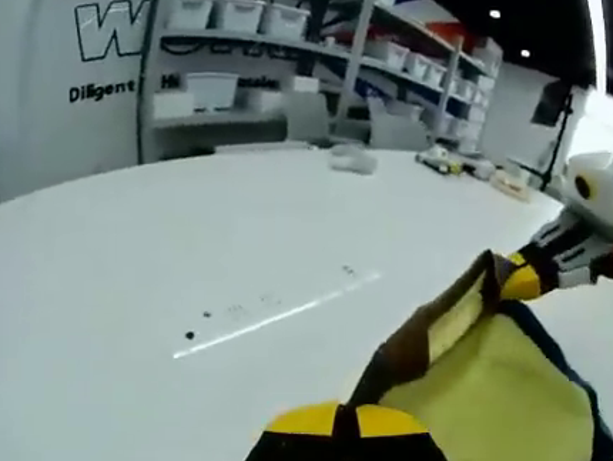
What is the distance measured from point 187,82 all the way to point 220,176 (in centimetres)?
152.2

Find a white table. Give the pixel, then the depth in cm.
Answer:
(127,296), 30.2 cm

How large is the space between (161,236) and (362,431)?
0.422 meters

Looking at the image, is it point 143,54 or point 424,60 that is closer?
point 143,54

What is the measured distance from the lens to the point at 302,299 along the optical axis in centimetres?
34.4

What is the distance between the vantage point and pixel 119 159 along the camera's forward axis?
6.491 ft

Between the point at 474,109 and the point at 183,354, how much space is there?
197.75 inches

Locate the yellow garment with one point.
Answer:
(498,403)

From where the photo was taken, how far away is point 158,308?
29.6 centimetres

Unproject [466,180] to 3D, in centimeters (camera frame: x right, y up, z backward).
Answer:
(62.6, 21.4, -107.2)

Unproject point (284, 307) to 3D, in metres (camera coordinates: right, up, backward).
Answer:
(-0.025, -0.084, -0.327)

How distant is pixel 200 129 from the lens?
2.164 m

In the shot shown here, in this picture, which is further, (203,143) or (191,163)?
(203,143)

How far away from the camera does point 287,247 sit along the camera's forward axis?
1.439 ft

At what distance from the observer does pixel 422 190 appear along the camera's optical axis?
0.801m

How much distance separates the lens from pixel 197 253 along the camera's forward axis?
15.57 inches

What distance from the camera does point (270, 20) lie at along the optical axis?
1666 mm

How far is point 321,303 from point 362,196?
1.263ft

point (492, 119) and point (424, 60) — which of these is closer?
point (424, 60)
